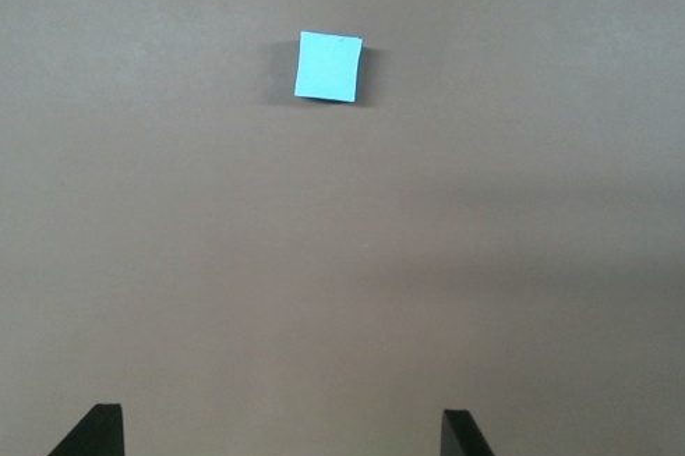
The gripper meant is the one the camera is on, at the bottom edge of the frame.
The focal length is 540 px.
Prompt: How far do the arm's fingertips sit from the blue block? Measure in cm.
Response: 42.5

